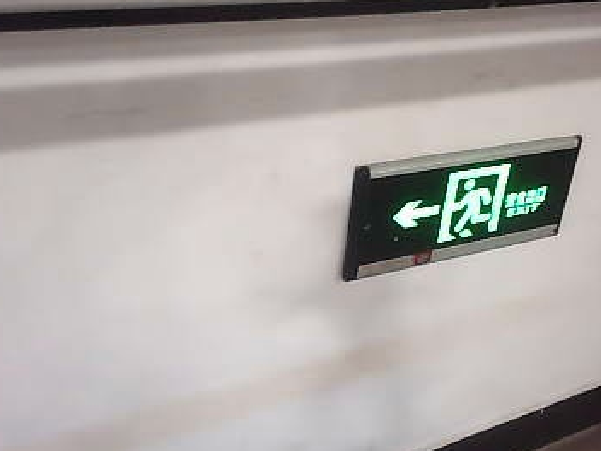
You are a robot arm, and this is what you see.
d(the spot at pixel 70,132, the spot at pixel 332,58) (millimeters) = 285
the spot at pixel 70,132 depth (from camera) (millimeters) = 748
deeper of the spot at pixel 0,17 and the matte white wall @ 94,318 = matte white wall @ 94,318
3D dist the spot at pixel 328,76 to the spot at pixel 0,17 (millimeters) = 552
